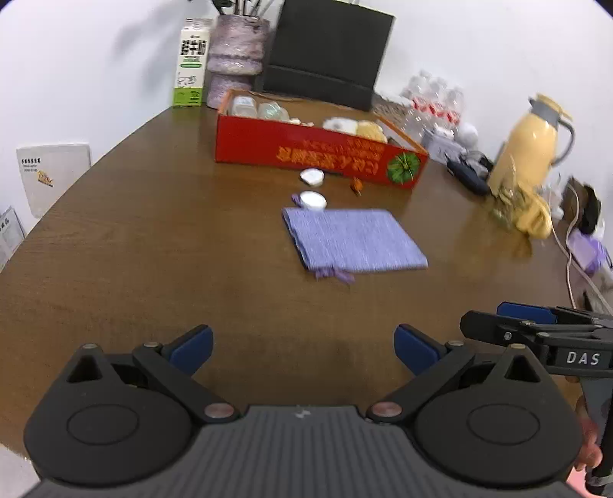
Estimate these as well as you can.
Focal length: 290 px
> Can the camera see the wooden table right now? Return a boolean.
true
